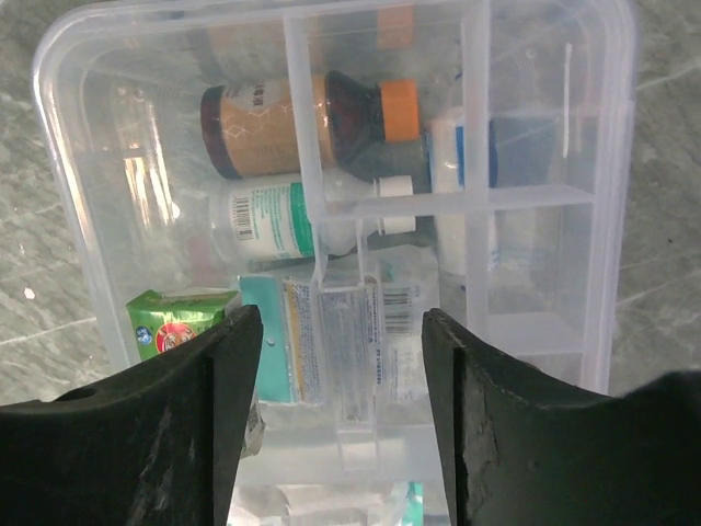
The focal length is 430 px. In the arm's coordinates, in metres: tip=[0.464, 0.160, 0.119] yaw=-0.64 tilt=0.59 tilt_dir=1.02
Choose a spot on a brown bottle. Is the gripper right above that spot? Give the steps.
Brown bottle: pixel (249, 136)
Going straight down, the gripper lands at: (364, 235)
Gap right in the picture ≈ -0.050 m
Gap up in the picture ≈ 0.056 m
Picture right, in the arm's axes = (cos(yaw), sin(yaw)) = (cos(-0.64), sin(-0.64)) = (0.802, -0.597)
Picture up, in the arm's axes = (-sin(yaw), cos(yaw)) = (0.597, 0.802)
Move = gap right × picture right + gap up × picture up = -0.050 × (0.802, -0.597) + 0.056 × (0.597, 0.802) = (-0.007, 0.075) m
Target = tip + move = (0.464, 0.160) + (-0.007, 0.075) = (0.457, 0.235) m
Distance to move = √((-0.007)² + 0.075²) = 0.075 m
Lined up (within 0.02 m)? 0.075 ≥ 0.02, so no
